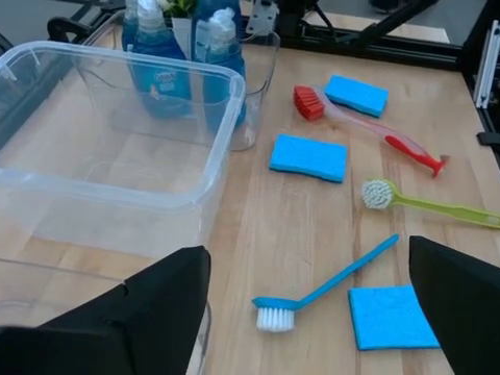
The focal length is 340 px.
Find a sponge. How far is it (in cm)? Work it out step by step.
Position in the image: (307, 156)
Opposite edges: (273, 150), (345, 165)
Size in pixels = sqrt((345 - 273)^2 + (165 - 150)^2) = 74 px
Actual size: about 10.3 cm
Distance = focal length * actual size / size in pixels = 340 * 10.3 / 74 = 47.3 cm
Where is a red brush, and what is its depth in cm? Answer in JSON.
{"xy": [315, 105], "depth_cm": 53.3}
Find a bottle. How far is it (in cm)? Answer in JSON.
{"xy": [164, 82], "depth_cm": 39.0}
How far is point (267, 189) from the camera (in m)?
0.455
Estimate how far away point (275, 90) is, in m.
0.592
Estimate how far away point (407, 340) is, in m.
0.331
